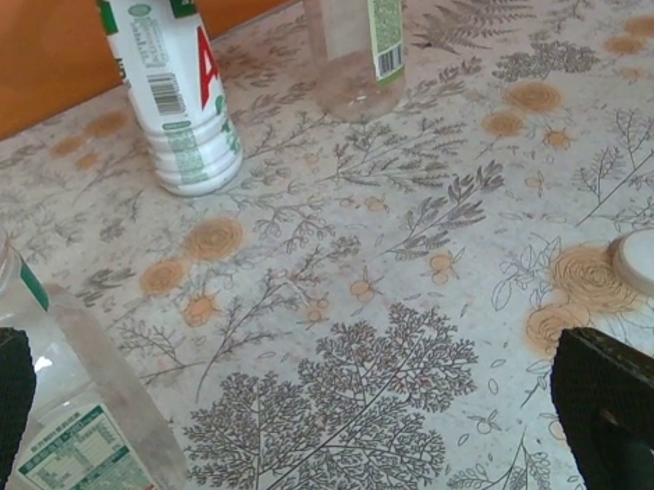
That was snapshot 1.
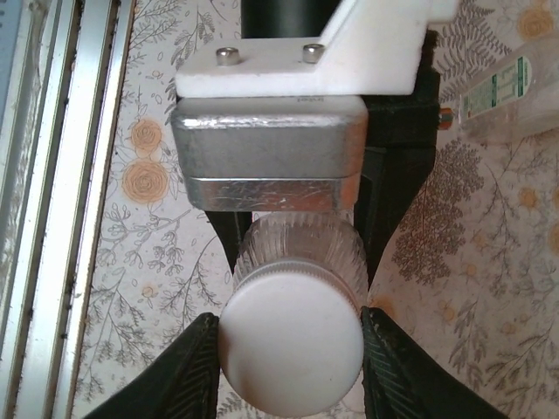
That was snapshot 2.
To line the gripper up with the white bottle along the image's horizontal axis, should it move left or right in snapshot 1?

left

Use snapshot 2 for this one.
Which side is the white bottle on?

right

